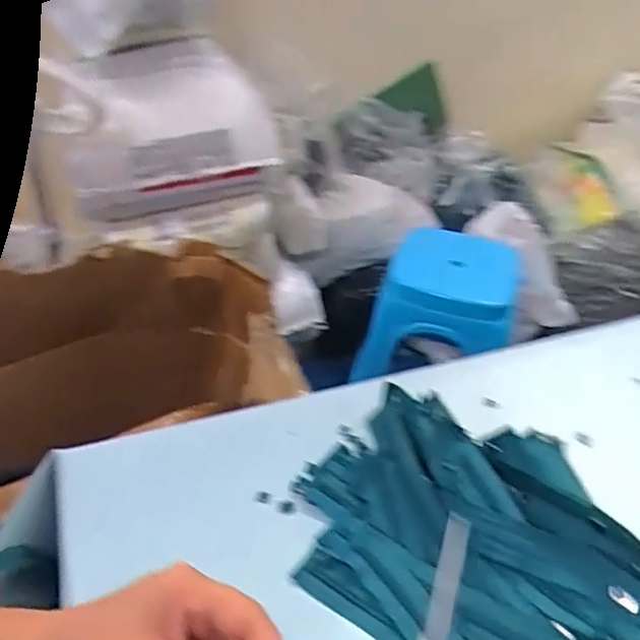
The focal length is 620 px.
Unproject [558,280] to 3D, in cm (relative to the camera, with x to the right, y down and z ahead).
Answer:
(59.5, -9.8, 154.5)

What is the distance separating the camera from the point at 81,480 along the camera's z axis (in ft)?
1.75

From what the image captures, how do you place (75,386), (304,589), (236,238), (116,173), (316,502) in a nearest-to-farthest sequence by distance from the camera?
(304,589), (316,502), (75,386), (116,173), (236,238)

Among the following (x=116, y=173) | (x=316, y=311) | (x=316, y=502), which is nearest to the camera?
(x=316, y=502)

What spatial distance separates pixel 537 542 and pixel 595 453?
0.18 meters

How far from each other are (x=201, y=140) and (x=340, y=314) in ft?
1.70

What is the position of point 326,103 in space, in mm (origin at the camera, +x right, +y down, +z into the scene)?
(13, -438, 1248)

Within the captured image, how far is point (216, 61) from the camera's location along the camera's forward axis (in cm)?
105.9

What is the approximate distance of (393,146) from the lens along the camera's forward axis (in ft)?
4.66

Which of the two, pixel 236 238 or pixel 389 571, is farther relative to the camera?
pixel 236 238

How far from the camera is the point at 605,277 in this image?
1554mm

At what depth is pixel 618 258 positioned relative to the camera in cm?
153.3

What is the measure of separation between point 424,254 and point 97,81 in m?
0.70

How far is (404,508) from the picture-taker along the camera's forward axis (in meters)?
0.48

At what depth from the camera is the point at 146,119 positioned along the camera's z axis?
1.04 meters

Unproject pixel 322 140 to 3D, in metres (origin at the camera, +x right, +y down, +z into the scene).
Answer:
(0.006, -0.398, 1.373)

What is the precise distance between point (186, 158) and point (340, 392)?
2.010 feet

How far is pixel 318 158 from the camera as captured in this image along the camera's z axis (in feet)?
4.47

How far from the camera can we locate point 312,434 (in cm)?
56.9

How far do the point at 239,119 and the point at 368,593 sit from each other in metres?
0.83

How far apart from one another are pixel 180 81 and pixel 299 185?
0.30 m

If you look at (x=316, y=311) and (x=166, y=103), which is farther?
(x=316, y=311)

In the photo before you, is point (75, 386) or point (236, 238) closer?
point (75, 386)
